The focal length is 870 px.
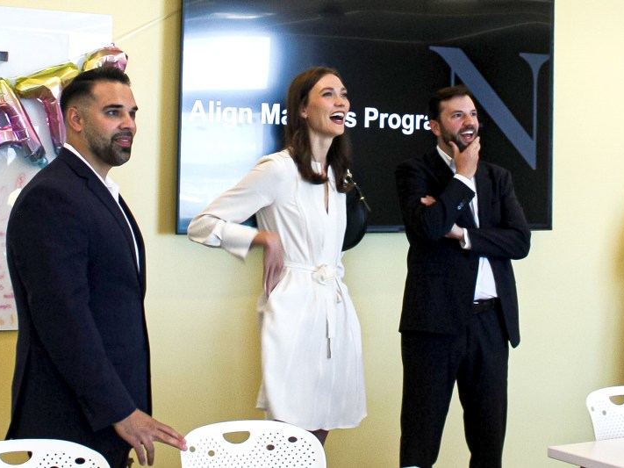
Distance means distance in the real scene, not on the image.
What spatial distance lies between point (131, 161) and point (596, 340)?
2.64m

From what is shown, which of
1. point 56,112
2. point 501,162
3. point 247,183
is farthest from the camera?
point 501,162

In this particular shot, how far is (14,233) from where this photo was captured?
2164mm

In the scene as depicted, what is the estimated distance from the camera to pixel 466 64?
4.21 metres

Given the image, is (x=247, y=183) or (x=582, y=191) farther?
(x=582, y=191)

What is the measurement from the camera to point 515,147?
4.32 metres

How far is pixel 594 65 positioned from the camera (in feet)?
15.1

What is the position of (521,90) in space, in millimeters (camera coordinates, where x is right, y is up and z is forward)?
(1048, 719, 4333)

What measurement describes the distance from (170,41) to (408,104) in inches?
45.3

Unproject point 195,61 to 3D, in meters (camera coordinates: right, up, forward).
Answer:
(-0.49, 0.73, 3.64)

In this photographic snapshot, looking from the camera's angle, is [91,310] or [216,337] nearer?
[91,310]

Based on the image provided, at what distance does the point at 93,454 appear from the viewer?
199cm

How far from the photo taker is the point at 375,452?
414 cm

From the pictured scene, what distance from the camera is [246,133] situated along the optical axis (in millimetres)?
3744

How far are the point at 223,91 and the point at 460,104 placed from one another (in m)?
1.05

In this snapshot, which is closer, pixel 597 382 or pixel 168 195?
pixel 168 195

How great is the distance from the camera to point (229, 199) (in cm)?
281

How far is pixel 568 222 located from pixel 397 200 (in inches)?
42.2

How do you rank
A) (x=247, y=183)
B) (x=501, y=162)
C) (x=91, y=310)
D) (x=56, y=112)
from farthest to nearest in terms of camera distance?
1. (x=501, y=162)
2. (x=56, y=112)
3. (x=247, y=183)
4. (x=91, y=310)

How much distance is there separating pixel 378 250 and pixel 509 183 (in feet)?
3.11

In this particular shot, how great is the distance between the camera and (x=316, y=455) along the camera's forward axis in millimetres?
2268

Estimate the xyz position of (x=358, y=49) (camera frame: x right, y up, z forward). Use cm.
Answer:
(21, 85, 398)

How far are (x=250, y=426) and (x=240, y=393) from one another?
1.58 meters
